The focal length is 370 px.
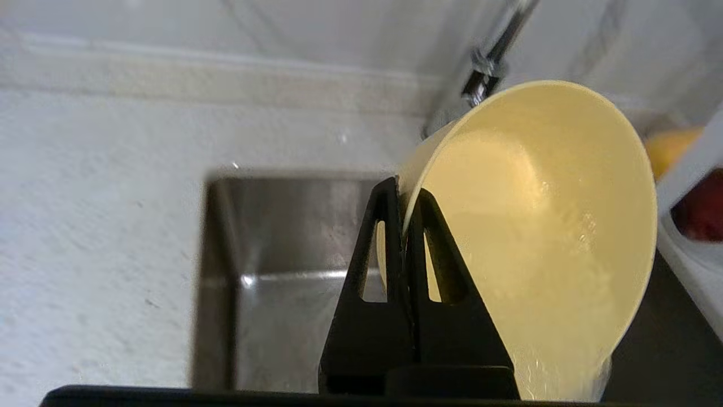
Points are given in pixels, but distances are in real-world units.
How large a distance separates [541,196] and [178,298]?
0.24 m

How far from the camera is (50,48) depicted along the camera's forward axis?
32.9 centimetres

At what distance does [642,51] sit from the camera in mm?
470

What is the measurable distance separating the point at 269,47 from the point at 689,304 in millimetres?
538

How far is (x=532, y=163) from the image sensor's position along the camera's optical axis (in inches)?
6.83

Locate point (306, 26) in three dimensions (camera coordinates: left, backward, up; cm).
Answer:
(5.7, -36.8, 18.0)

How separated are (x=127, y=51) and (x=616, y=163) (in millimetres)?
402

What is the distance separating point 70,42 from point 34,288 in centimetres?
22.5

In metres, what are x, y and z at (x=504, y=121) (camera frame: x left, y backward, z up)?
(-0.061, -0.160, 0.037)

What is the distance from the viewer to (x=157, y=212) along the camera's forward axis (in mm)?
297

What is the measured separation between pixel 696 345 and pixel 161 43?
0.64 meters

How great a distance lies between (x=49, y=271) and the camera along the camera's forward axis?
0.25 m

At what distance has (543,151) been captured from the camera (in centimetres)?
16.7

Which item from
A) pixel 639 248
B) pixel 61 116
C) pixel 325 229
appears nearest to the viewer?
pixel 639 248

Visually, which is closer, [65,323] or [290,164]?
[65,323]

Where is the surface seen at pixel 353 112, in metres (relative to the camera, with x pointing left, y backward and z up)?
(0.011, -0.430, 0.111)

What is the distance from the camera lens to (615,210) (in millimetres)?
157

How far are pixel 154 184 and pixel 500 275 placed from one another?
0.28 m

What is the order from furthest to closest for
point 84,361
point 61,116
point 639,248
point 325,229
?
point 325,229 → point 61,116 → point 84,361 → point 639,248

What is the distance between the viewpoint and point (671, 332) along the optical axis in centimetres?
43.1

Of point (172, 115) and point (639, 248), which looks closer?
point (639, 248)

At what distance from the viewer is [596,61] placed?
468 mm

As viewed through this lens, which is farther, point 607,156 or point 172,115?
point 172,115
